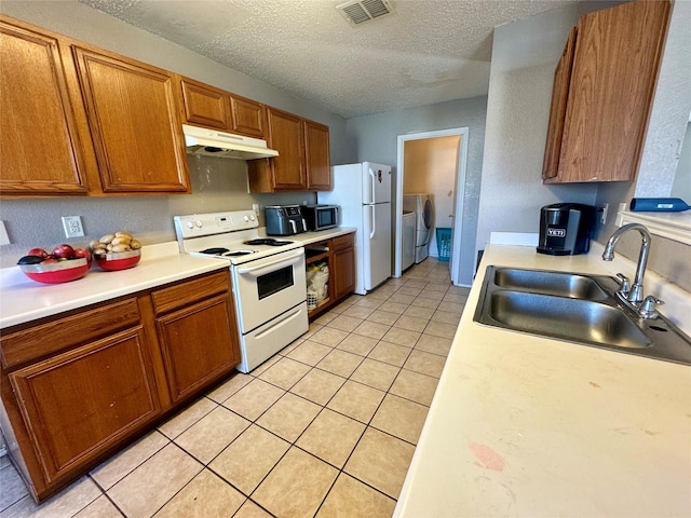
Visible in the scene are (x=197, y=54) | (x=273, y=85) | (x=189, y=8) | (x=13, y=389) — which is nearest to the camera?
(x=13, y=389)

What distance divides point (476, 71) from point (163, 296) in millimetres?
3118

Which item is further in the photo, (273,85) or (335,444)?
(273,85)

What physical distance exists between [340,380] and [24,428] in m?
1.47

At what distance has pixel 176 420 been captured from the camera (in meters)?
1.58

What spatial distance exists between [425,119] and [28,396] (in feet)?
13.4

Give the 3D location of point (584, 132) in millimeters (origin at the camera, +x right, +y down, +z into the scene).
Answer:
(1164, -617, 1339)

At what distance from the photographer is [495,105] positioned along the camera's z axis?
77.5 inches

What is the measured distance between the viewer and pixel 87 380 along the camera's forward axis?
1211mm

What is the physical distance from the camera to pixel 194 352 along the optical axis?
5.34 feet

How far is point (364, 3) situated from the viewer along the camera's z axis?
1603mm

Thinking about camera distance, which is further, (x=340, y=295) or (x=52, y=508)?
(x=340, y=295)

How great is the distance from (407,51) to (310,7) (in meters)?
0.91

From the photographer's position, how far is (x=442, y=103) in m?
3.41

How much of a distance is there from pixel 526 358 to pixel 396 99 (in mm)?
3394

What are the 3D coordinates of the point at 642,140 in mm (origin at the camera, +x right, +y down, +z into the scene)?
(1328, -528, 1229)

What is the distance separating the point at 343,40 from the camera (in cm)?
201

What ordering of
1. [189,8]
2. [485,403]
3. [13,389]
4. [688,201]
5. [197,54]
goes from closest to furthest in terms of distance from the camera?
[485,403] → [13,389] → [688,201] → [189,8] → [197,54]

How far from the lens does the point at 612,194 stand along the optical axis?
1567mm

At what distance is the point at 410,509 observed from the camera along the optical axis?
36 centimetres

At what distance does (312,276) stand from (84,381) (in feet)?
5.77

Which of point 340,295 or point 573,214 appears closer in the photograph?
point 573,214

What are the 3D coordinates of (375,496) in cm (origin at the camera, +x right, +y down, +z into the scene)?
(13, 100, 116)
